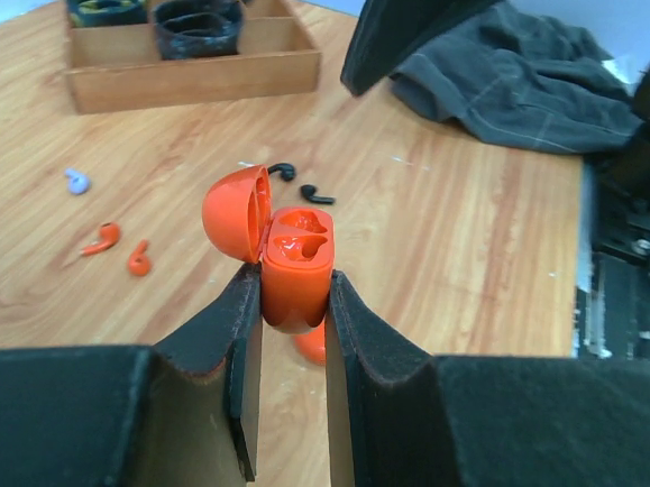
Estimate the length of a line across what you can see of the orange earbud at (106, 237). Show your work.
Actual span ≈ 2.8 cm
Edge pixels: (93, 254), (117, 224)
Apparent span = √((117 − 93)² + (254 − 224)²) = 38 px
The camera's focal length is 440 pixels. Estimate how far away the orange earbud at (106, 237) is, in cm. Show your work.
Depth = focal length × actual span / apparent span = 440 × 2.8 / 38 = 32.4 cm
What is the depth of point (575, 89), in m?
0.480
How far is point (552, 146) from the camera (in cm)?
46.0
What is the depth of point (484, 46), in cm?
52.4
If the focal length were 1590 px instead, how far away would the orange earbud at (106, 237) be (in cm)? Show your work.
Depth = focal length × actual span / apparent span = 1590 × 2.8 / 38 = 117.2 cm
